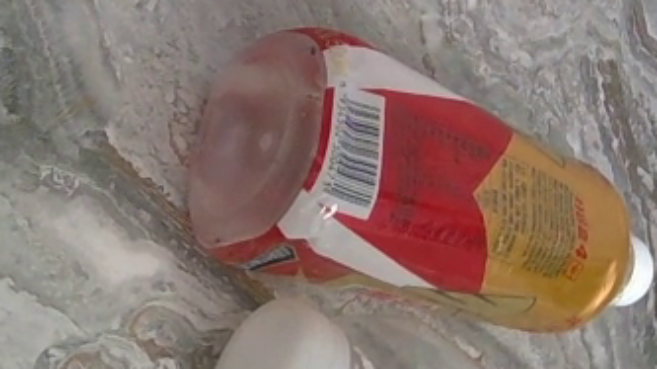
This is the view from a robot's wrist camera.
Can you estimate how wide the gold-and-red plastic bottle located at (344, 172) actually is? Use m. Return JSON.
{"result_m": 0.058}
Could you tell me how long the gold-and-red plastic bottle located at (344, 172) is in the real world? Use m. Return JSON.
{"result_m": 0.146}
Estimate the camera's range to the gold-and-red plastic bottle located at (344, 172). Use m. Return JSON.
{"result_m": 0.192}
